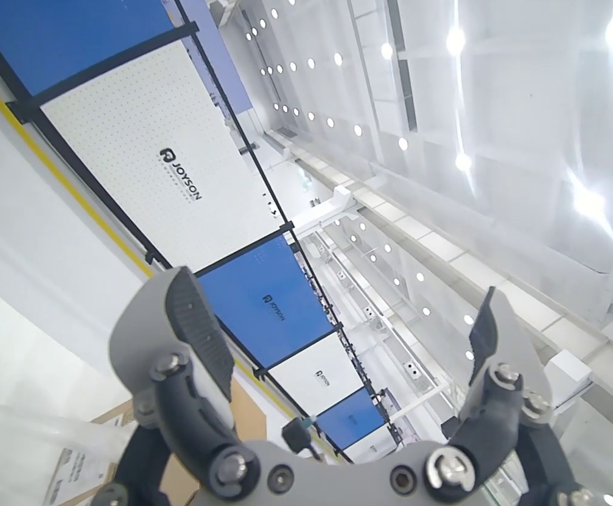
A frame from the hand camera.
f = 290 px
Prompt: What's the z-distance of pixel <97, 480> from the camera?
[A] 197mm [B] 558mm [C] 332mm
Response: C

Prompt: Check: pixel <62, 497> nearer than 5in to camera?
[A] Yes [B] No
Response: B

